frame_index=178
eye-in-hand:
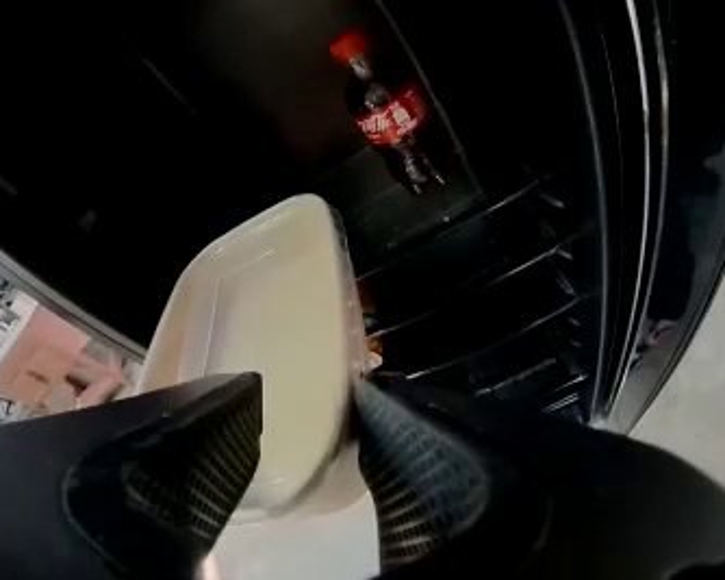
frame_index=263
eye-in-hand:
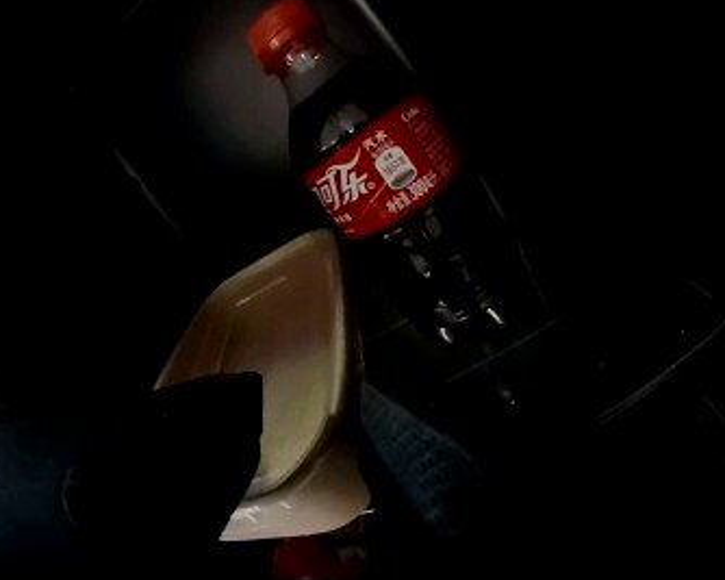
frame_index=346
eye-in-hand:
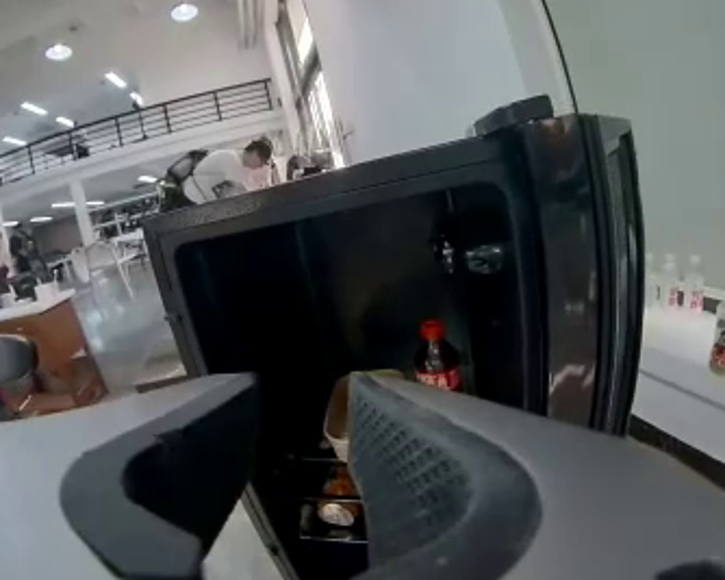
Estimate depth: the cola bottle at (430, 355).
47.7 centimeters

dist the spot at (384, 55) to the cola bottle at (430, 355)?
210.8 centimeters

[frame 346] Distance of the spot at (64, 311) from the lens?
171.9 centimeters

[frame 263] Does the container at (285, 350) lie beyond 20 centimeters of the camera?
no

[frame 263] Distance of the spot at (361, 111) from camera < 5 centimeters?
no

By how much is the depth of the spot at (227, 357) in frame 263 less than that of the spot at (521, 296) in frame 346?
11.5 centimeters

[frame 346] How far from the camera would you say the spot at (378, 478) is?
11.1 centimeters

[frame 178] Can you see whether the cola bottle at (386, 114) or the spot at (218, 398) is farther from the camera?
the cola bottle at (386, 114)

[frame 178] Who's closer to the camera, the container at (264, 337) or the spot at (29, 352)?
the container at (264, 337)

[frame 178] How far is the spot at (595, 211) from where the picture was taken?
18.9 centimeters

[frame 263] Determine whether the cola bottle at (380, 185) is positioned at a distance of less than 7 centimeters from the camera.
no

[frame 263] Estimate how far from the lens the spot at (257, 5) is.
20.8 centimeters

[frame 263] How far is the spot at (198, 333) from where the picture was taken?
17.0 centimeters

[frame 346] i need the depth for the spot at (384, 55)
183.1 centimeters

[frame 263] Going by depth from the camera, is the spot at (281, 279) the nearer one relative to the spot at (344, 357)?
no

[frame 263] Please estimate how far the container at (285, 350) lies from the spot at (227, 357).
3.6 centimeters

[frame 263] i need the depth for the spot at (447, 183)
11.2 centimeters

